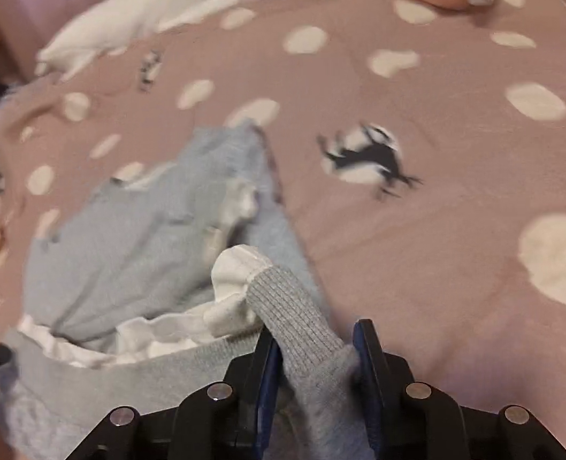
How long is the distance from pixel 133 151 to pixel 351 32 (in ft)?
1.222

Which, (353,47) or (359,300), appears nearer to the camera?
(359,300)

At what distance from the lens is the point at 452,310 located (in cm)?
15.6

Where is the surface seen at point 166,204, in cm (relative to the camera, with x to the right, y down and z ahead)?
(-10.1, -2.3, 27.1)

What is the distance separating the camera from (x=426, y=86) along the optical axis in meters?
0.297

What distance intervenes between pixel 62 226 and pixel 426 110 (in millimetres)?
479

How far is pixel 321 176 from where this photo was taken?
26.0cm

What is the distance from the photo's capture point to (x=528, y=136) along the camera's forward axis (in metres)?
0.209

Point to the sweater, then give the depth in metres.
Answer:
(117, 253), 0.266 metres

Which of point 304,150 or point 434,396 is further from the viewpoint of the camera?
point 304,150

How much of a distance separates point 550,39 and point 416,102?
0.953 ft

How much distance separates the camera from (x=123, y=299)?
9.10 inches

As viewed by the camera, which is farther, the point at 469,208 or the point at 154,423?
the point at 469,208

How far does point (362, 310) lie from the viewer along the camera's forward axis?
177mm

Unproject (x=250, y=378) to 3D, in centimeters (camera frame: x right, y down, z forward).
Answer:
(-1.0, 4.1, 8.4)

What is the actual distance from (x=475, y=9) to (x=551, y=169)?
0.374 metres

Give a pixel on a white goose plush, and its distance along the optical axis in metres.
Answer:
(171, 7), 0.633 metres

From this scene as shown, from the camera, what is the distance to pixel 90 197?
0.397 m

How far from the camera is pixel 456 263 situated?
0.172m
